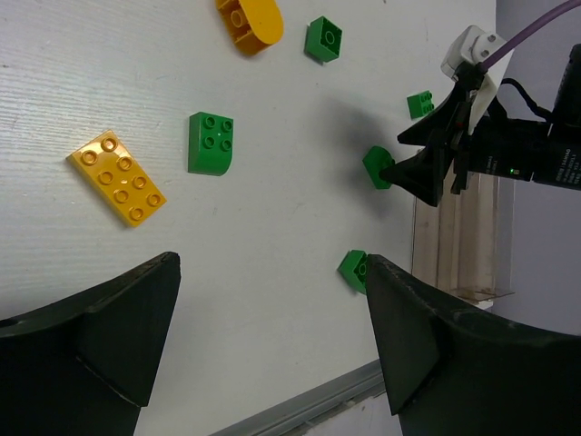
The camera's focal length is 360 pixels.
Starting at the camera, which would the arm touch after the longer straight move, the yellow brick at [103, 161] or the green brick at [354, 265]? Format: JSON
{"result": "the green brick"}
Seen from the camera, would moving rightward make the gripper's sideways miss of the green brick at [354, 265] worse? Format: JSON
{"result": "no"}
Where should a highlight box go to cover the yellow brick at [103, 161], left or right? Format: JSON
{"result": "left"}
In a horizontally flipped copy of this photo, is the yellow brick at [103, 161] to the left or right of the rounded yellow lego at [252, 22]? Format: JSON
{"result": "right"}
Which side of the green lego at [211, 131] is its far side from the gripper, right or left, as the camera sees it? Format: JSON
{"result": "left"}
